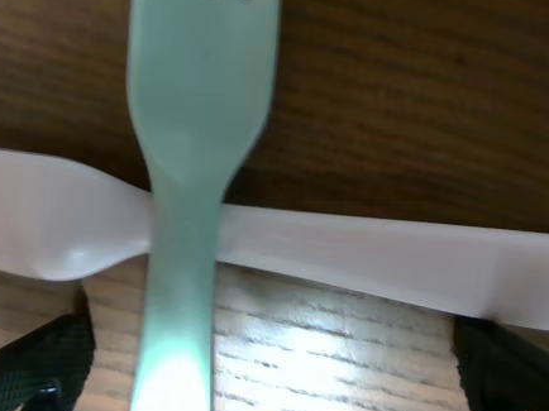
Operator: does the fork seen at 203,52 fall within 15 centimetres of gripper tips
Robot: yes
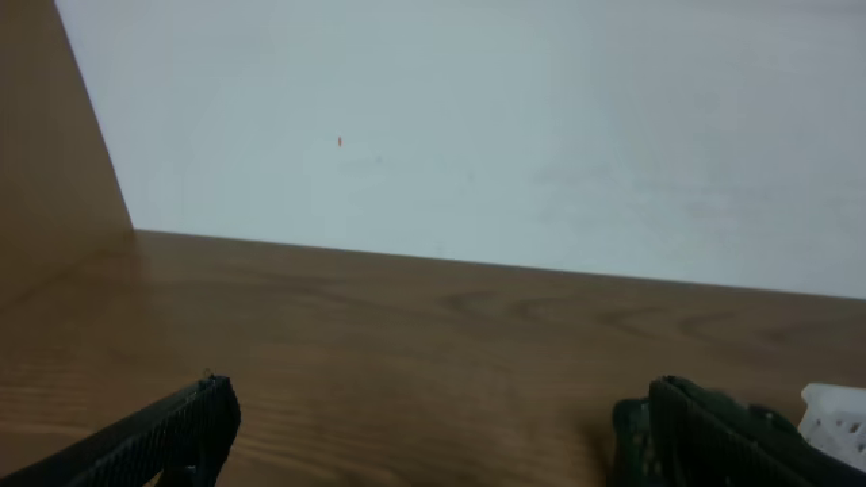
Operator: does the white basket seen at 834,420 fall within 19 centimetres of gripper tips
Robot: no
